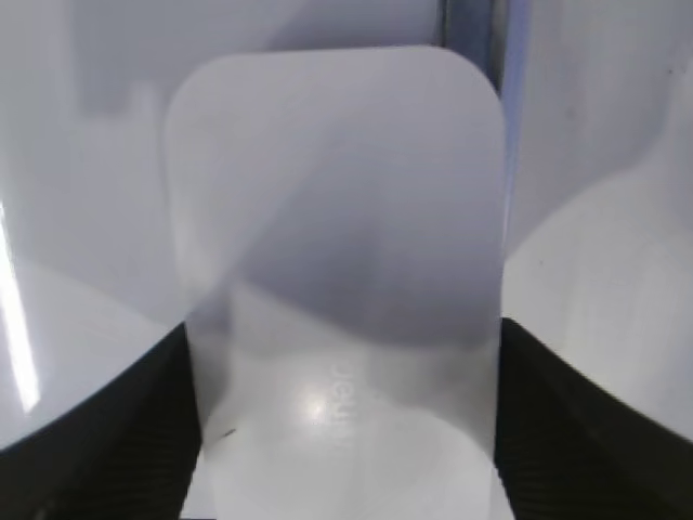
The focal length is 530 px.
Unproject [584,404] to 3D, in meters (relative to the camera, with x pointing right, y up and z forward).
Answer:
(0.036, -0.025, 0.083)

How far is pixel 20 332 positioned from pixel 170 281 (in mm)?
46

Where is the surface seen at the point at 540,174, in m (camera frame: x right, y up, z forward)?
(0.050, 0.017, 0.140)

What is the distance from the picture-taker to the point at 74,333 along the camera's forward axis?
151 mm

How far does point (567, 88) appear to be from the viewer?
0.133 meters

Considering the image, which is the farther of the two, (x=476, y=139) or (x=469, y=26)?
(x=469, y=26)

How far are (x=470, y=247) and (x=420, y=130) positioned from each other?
0.023 m

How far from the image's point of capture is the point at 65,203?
0.455ft

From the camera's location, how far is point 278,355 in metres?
0.103

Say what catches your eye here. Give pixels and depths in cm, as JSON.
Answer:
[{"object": "eraser", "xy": [341, 271], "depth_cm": 9.9}]

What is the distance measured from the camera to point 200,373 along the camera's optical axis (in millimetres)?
108

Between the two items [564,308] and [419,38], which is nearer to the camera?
[419,38]

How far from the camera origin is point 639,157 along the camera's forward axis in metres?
0.139

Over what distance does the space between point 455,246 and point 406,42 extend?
55 millimetres

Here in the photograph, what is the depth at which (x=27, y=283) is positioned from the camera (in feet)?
0.478

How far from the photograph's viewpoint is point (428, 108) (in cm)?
9.3

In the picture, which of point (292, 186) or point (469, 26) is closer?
point (292, 186)

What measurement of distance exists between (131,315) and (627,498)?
0.127 meters
